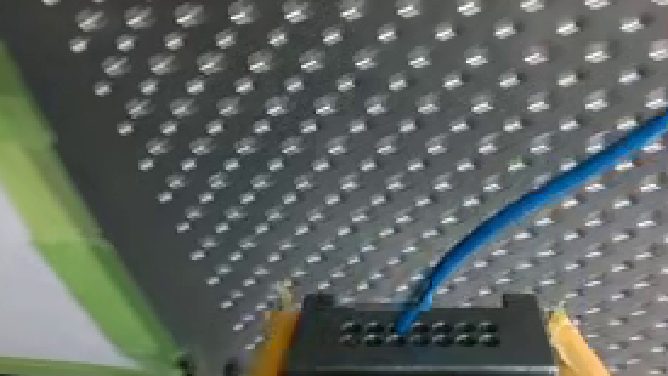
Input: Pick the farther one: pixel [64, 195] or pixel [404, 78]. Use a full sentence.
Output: For pixel [64, 195] versus pixel [404, 78], the deeper object is pixel [64, 195].
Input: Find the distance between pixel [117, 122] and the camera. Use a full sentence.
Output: The distance from the camera to pixel [117, 122] comes out to 31.8 cm.
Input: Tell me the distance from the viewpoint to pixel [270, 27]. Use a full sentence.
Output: The distance between the lens and pixel [270, 27] is 26.6 cm.
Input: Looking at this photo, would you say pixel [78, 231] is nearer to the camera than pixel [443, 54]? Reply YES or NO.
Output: NO.
